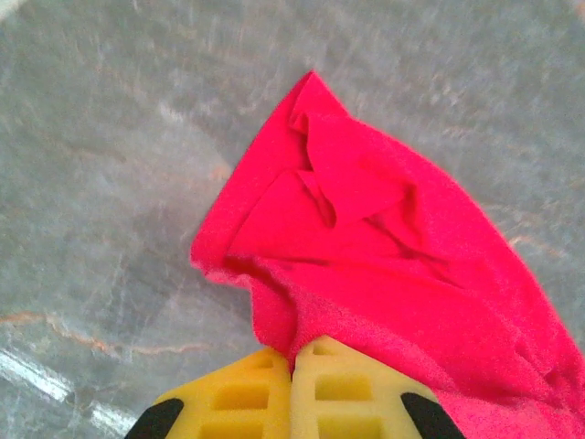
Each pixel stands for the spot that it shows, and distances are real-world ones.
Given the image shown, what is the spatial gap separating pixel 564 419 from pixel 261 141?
394 mm

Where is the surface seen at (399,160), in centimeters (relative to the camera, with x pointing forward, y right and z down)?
(31.3, 9.8, -5.2)

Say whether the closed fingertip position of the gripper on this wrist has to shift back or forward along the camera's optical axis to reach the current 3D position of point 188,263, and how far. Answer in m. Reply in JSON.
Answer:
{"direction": "forward", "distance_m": 0.176}

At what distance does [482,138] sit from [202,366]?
34.3cm

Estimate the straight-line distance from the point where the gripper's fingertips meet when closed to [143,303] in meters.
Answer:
0.197

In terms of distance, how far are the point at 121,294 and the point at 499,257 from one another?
1.128 ft

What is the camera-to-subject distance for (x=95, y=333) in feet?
0.812

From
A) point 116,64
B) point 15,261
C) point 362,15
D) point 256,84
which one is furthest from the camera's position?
point 362,15

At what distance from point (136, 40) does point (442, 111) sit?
0.279 meters

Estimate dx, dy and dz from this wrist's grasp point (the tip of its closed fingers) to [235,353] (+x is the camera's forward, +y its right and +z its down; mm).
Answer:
(186, -42, 69)

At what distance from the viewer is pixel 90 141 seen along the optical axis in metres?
0.248

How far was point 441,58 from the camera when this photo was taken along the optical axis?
352mm

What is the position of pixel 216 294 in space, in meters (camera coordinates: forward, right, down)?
(0.276, -0.055, 0.056)

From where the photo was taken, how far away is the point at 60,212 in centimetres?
24.1

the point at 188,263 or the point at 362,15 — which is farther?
the point at 362,15

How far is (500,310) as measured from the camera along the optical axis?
348 mm

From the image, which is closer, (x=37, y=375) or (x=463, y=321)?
(x=37, y=375)

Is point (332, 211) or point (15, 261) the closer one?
point (15, 261)

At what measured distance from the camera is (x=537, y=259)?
1.291 feet

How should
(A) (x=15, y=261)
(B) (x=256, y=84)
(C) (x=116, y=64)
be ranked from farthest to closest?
1. (B) (x=256, y=84)
2. (C) (x=116, y=64)
3. (A) (x=15, y=261)

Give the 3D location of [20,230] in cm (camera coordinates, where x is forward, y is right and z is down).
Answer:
(23.4, -17.6, 0.7)

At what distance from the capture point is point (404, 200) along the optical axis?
12.47 inches

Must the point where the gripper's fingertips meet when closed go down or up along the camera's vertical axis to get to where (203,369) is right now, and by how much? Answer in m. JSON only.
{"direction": "down", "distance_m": 0.079}

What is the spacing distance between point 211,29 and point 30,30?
121 millimetres

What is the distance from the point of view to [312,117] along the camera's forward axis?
0.294 metres

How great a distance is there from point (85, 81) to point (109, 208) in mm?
90

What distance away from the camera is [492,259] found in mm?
351
